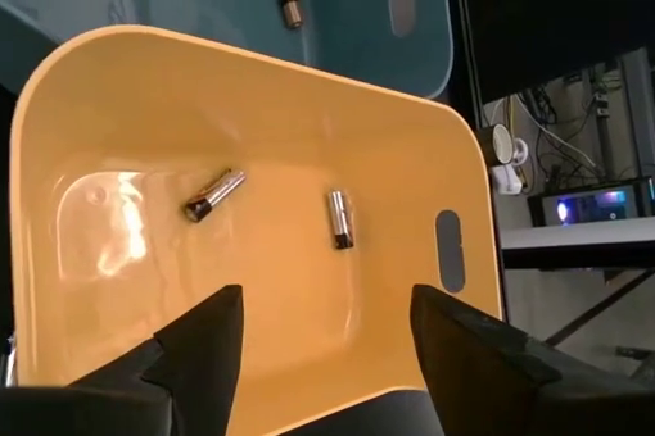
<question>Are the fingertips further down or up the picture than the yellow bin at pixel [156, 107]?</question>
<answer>down</answer>
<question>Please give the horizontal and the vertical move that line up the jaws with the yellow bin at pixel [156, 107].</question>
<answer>left 7.1 centimeters and up 4.2 centimeters</answer>
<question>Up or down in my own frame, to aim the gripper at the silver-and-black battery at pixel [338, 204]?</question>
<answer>down</answer>
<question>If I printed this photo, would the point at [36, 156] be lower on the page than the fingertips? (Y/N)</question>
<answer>N</answer>
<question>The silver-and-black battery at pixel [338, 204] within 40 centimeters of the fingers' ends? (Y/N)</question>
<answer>Y</answer>
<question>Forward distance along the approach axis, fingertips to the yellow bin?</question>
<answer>roughly 11.3 centimeters</answer>
